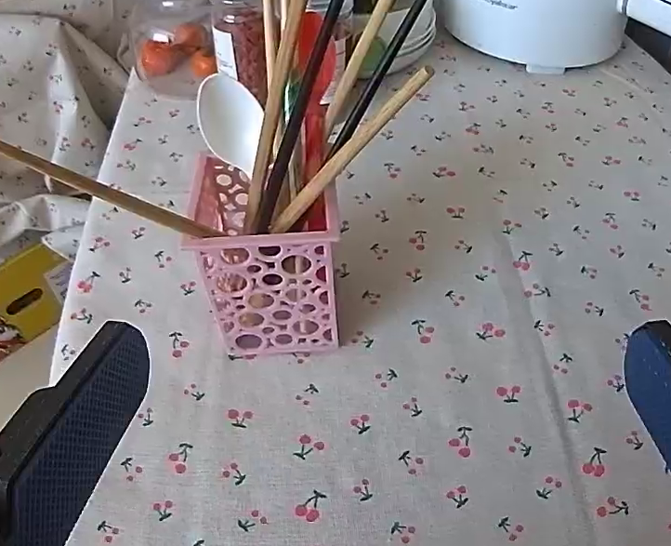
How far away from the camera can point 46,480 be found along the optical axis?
7.9cm

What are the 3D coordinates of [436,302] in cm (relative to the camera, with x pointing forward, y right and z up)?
(36.3, 6.4, -2.0)

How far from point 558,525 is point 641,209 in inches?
10.49

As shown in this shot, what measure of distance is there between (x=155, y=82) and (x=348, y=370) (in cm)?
37.7

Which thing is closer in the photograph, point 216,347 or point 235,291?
point 235,291

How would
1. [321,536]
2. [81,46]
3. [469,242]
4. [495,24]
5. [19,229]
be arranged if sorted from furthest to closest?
[19,229]
[81,46]
[495,24]
[469,242]
[321,536]

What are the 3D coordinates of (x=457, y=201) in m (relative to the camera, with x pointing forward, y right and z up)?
(0.425, 0.093, 0.054)

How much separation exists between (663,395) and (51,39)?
0.63 m

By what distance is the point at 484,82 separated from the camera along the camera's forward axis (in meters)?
0.53

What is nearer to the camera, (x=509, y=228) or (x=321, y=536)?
(x=321, y=536)

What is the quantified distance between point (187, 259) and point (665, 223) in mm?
362

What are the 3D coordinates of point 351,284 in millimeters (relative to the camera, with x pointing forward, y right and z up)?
(377, 11, -7)

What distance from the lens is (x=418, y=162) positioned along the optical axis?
0.46 m

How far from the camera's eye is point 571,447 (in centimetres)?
28.7

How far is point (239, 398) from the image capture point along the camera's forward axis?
12.73 inches

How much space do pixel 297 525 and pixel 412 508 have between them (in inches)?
2.28

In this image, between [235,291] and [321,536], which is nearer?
[321,536]

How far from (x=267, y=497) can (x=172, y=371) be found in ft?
0.33

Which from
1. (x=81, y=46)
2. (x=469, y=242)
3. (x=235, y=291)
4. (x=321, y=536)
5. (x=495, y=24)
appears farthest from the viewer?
(x=81, y=46)

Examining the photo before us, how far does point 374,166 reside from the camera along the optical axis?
0.46m

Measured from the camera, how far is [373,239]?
0.40m

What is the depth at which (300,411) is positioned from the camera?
316 mm

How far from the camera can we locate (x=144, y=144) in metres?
0.48
